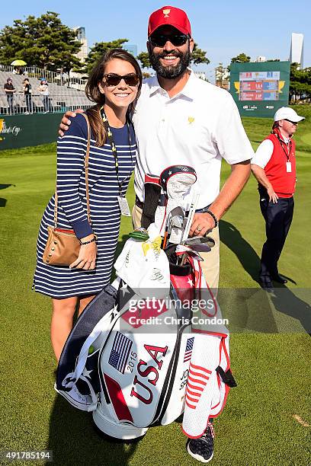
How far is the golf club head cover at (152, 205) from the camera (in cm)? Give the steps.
Edge pixels: (151, 175), (146, 229)
Real size ≈ 30.1 cm
Size in pixels = √((151 − 146)² + (229 − 175)²) = 54 px
Focal length ≈ 460 px
Depth = focal length × real size ÷ size in pixels = 460 × 30.1 ÷ 54 = 256.4 cm
